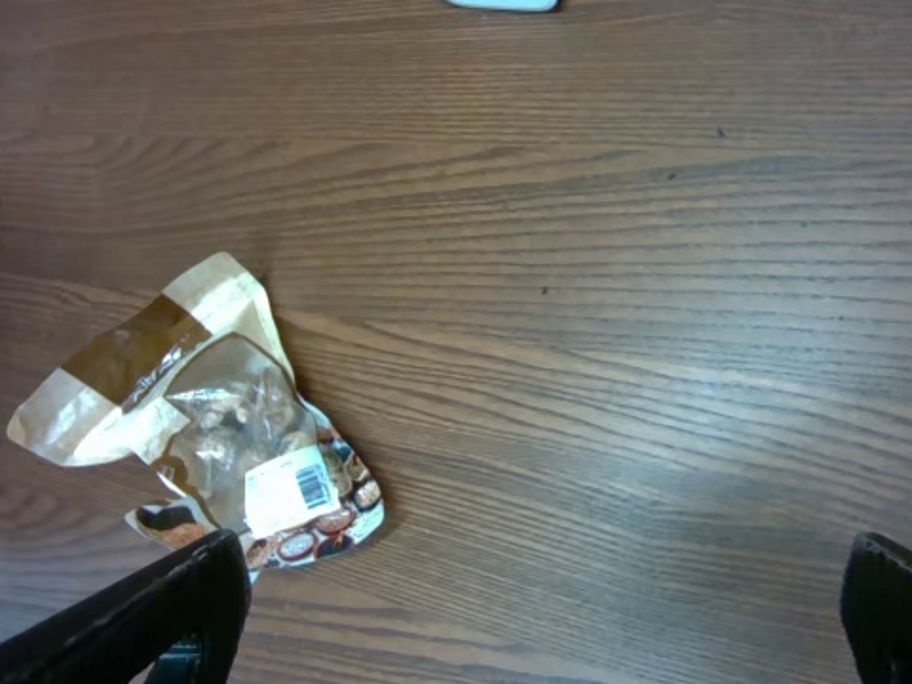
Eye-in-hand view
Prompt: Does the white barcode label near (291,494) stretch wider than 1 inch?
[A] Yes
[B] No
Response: [A] Yes

